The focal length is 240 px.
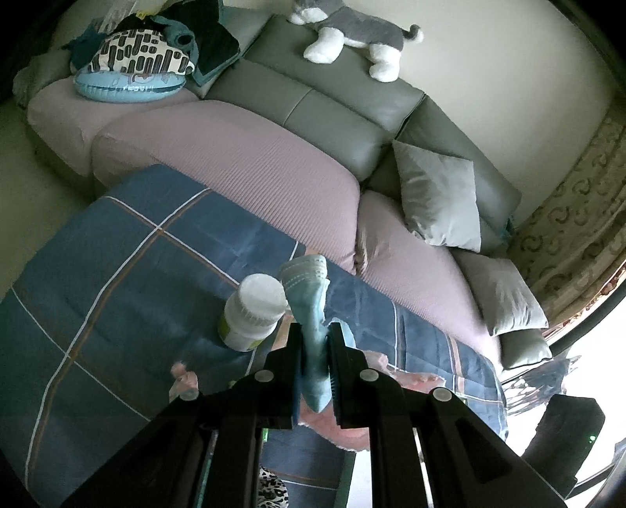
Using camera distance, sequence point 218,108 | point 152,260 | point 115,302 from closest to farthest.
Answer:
point 115,302 < point 152,260 < point 218,108

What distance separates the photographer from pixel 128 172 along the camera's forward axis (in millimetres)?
397

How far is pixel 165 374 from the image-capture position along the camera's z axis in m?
0.201

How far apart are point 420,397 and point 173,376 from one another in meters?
0.238

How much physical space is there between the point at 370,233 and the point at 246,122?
0.522 metres

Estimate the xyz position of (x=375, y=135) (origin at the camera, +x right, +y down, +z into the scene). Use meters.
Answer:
(0.252, -0.525, 0.819)

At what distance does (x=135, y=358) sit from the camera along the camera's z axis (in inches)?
7.45

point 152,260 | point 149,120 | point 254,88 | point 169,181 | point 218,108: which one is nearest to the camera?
point 152,260

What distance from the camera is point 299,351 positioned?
0.312 feet

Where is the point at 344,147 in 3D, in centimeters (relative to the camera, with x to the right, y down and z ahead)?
(12.4, -45.9, 81.9)

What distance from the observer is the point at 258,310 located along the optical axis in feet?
0.679

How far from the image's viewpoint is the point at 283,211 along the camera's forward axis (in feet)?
1.563

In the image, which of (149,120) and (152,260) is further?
(149,120)

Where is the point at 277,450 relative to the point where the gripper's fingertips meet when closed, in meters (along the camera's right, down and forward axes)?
(-0.037, 0.168, 0.081)

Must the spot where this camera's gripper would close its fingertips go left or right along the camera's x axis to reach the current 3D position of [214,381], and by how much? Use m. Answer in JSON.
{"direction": "left", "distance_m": 0.105}

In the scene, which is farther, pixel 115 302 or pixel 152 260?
pixel 152 260

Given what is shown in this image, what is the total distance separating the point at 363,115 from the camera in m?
0.806

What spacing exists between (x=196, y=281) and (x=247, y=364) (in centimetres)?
12.1

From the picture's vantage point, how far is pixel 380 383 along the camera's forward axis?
72 millimetres

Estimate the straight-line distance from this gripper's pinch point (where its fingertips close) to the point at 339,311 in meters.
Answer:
0.253

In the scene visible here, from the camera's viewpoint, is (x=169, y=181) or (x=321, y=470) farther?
(x=169, y=181)

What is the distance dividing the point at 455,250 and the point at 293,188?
0.719m

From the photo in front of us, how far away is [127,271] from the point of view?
0.227 m

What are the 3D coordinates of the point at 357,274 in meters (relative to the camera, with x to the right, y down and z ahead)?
(0.103, 0.012, 0.535)

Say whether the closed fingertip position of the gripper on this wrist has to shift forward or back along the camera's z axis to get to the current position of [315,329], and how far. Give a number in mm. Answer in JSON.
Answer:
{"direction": "back", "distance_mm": 26}

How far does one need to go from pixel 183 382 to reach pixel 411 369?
1.200 feet

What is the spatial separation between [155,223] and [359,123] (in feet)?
2.721
